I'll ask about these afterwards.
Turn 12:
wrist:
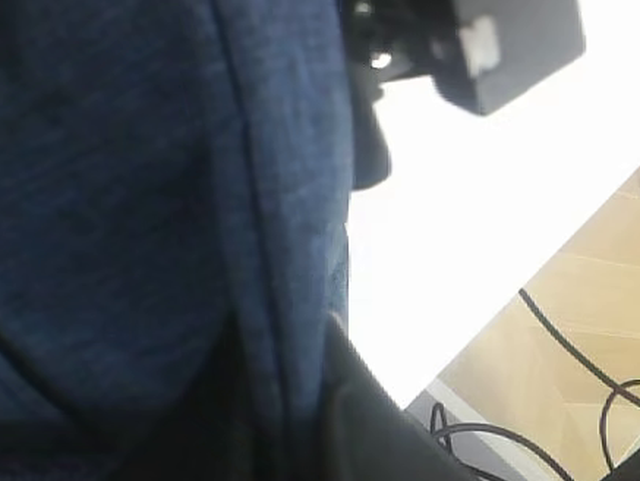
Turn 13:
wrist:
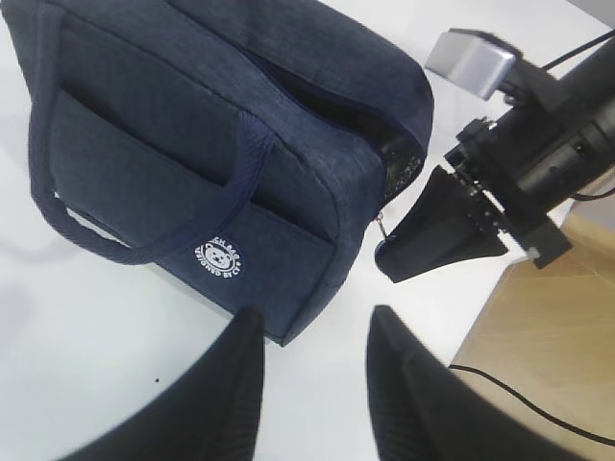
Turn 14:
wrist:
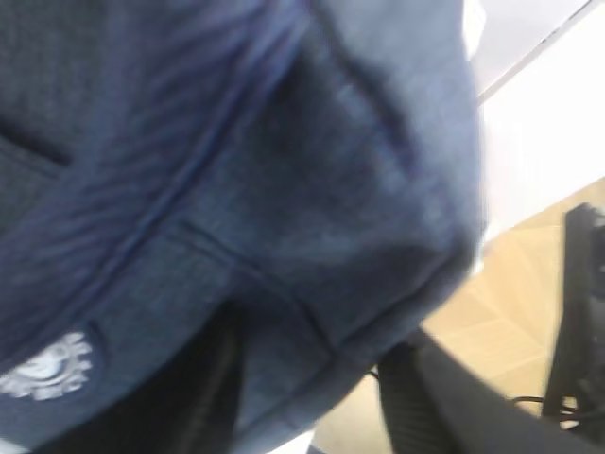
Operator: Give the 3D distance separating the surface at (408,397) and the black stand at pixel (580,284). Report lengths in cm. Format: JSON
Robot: {"estimate_cm": 36.0}
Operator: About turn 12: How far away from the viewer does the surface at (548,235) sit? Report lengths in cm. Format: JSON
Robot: {"estimate_cm": 39.5}
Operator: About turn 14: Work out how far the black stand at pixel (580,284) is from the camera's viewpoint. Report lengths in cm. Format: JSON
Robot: {"estimate_cm": 38.5}
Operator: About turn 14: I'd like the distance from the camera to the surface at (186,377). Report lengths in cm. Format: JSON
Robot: {"estimate_cm": 8.2}
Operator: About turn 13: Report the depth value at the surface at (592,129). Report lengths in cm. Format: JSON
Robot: {"estimate_cm": 20.0}
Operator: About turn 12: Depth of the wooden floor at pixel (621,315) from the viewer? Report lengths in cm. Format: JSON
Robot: {"estimate_cm": 161.2}
